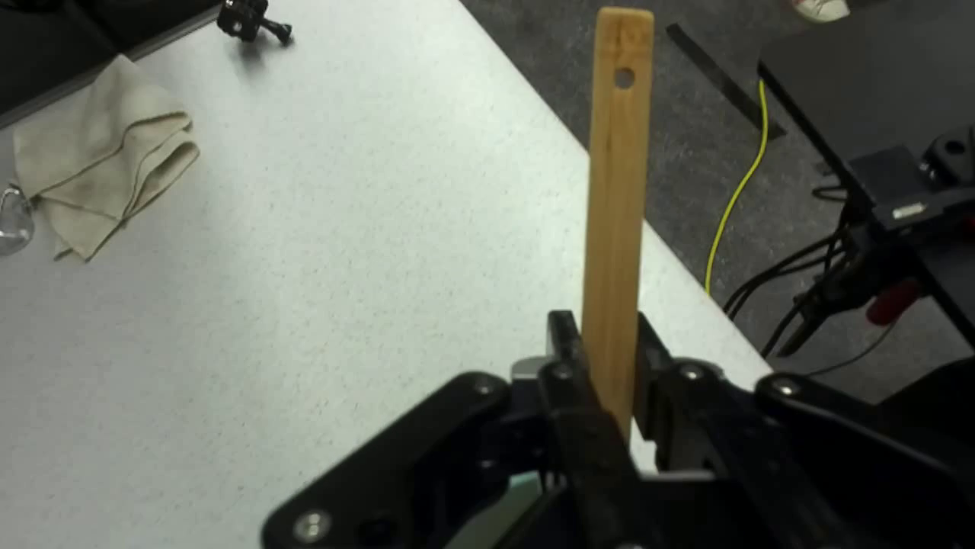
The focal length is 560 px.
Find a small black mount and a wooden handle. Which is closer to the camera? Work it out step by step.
Small black mount: at (245, 27), depth ≈ 51.5 cm
Wooden handle: at (624, 25), depth ≈ 14.1 cm
Depths: 14.1 < 51.5
Answer: wooden handle
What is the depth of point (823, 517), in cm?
7.6
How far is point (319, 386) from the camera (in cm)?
36.3
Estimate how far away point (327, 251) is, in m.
0.411
